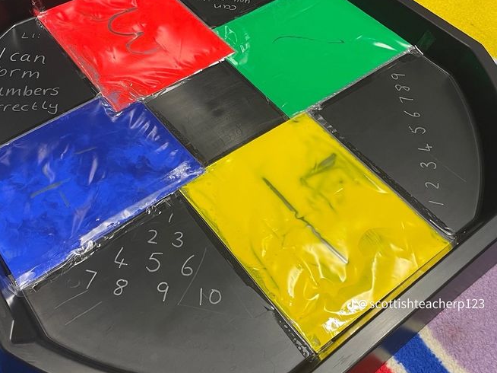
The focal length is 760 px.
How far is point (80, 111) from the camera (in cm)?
124.8
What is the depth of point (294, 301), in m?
1.072
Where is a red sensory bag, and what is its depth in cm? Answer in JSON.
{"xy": [133, 39], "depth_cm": 135.0}
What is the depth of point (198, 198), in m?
1.154
